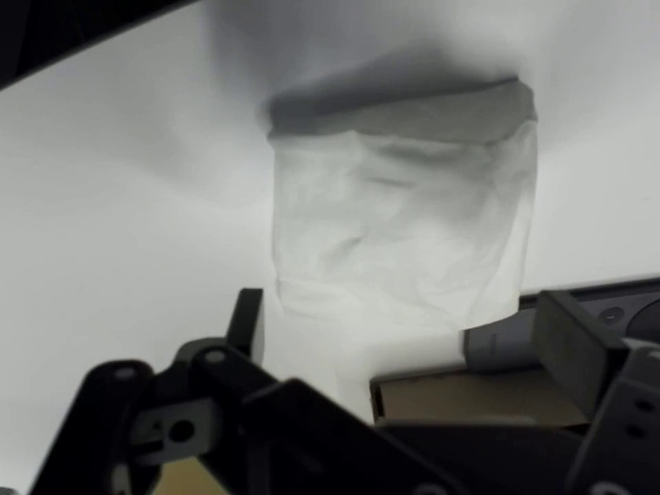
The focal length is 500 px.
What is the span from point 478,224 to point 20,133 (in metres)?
0.17

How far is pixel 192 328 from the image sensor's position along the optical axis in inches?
9.96

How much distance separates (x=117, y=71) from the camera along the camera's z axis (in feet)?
0.58

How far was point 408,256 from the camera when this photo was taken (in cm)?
18.5

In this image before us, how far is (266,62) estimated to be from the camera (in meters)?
0.18

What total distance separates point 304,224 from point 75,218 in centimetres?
10.1

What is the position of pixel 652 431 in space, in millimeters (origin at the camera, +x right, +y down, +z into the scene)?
(54, 31, 87)

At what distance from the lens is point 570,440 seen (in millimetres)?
94

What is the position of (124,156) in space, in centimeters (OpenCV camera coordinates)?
(-8.1, -3.6, 19.4)

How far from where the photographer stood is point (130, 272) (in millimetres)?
229

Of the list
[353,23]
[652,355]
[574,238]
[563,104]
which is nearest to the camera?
[652,355]

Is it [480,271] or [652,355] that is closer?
[652,355]

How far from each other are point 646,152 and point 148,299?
227mm

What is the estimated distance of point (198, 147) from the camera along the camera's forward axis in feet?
0.64

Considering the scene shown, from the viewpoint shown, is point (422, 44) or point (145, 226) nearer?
point (422, 44)

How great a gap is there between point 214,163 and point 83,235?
0.07m

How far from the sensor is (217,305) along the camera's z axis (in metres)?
0.24
